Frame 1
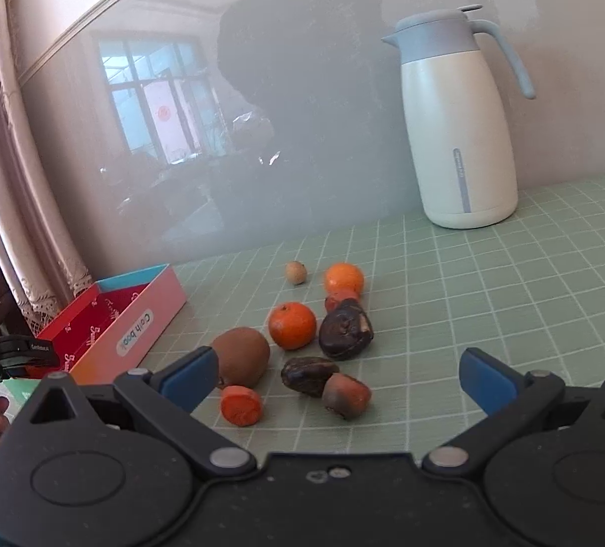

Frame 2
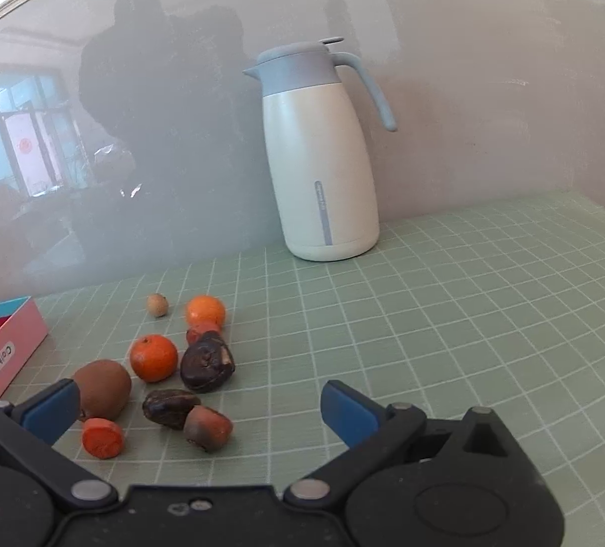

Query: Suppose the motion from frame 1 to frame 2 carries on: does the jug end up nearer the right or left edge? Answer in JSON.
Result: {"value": "left"}
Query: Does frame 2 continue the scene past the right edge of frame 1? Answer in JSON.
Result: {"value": "yes"}
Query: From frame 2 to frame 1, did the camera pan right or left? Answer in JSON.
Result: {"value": "left"}
